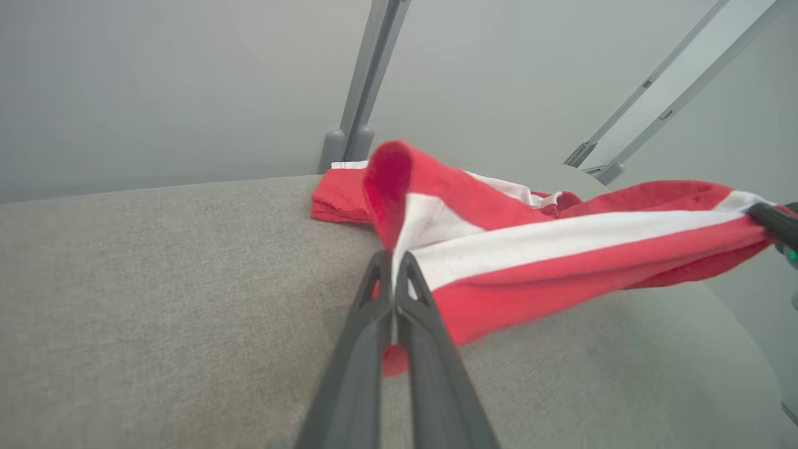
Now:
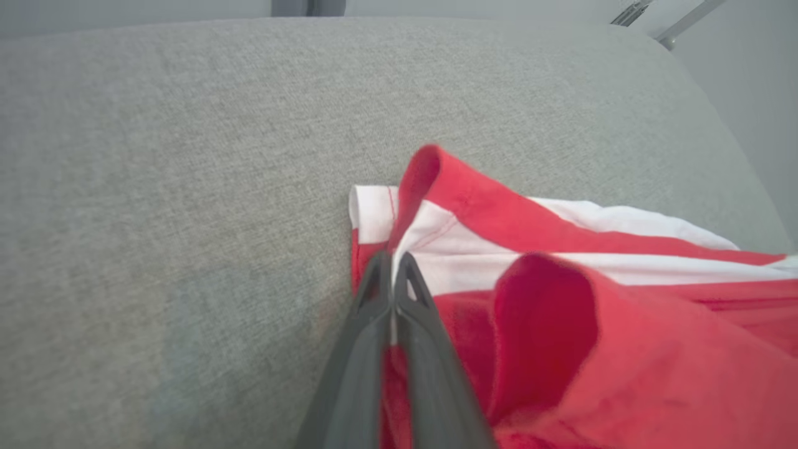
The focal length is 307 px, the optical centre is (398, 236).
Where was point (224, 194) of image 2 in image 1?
[321, 234]
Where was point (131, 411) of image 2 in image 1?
[292, 291]
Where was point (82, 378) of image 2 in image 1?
[278, 279]
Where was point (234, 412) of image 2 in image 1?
[324, 298]
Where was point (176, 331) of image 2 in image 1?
[306, 272]
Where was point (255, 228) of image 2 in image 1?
[331, 246]
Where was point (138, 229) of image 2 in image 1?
[293, 242]
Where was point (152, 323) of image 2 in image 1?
[299, 268]
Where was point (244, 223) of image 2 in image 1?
[327, 244]
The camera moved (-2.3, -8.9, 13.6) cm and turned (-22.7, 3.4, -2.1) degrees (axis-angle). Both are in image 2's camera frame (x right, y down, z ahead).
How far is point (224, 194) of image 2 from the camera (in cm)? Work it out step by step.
Same point in image 1: (321, 234)
Lens distortion: small
Without the rotation = (321, 234) rotated by (22.7, -3.4, 2.1) degrees = (296, 100)
Disparity in y = 100 - 194 = -94 px
Pixels from centre = 100 - 236 = -136 px
Depth = (focal length * move down - pixels from centre * move ahead) / disparity = (307 * (-8.9) - (-136) * 13.6) / (-94) = (-2732.3 - (-1849.6)) / (-94) = -882.7 / (-94) = 9.4 cm
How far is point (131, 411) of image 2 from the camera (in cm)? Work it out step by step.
Same point in image 1: (292, 291)
Lens distortion: too large to triangulate
Depth ~ 6.8 cm
